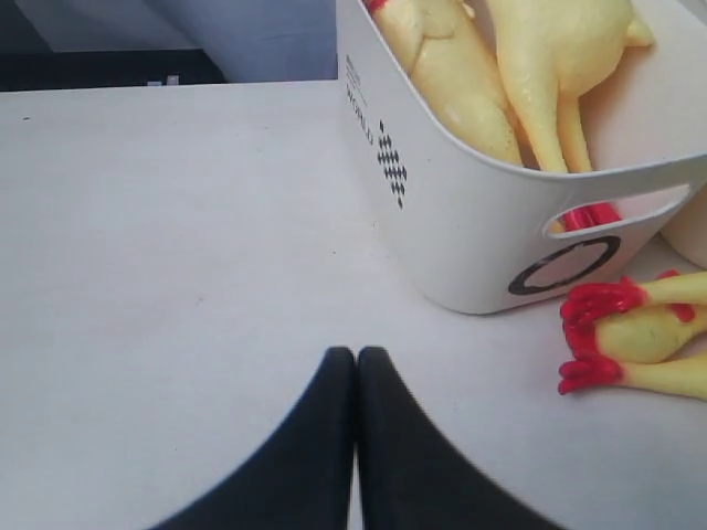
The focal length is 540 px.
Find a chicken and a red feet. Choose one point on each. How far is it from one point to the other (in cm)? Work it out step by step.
Chicken: pixel (624, 328), depth ≈ 30.9 cm
Red feet: pixel (592, 370), depth ≈ 30.7 cm
Difference in the image plane ≈ 3.0 cm
Depth difference = 30.9 − 30.7 = 0.2 cm
Total distance = √(difference in the image plane² + depth difference²) = √(3.0² + 0.2²) = 3.0 cm
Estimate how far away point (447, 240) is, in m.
0.291
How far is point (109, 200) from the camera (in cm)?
37.9
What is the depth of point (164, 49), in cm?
76.0
